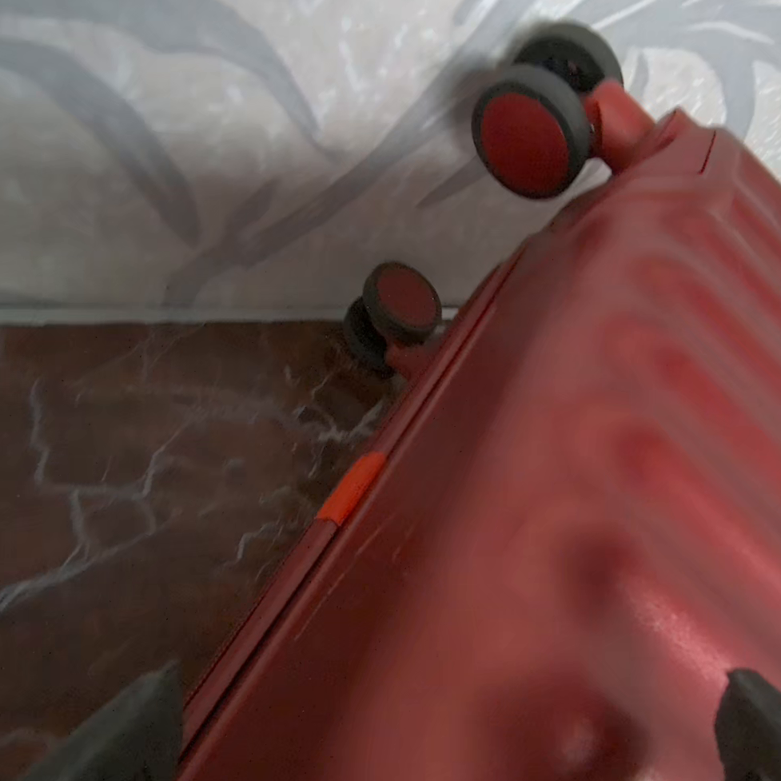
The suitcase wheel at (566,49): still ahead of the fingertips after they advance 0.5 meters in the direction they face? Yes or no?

No.

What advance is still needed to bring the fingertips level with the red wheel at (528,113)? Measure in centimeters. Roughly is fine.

20 centimeters more.

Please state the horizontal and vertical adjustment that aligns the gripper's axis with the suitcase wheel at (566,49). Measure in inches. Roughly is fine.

Move 2 inches right and 4 inches up.

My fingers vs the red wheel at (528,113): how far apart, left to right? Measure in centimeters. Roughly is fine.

That's 4 centimeters right.

